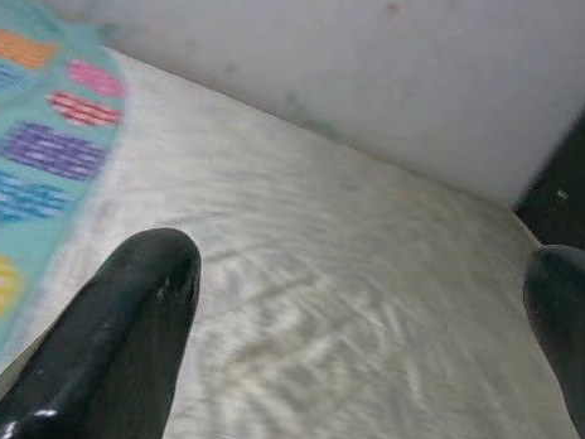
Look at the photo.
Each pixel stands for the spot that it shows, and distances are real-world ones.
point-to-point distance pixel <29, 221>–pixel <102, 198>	120 millimeters
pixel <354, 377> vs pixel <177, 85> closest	Pixel <354, 377>
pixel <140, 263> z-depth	82 millimeters
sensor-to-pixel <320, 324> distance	722 millimeters
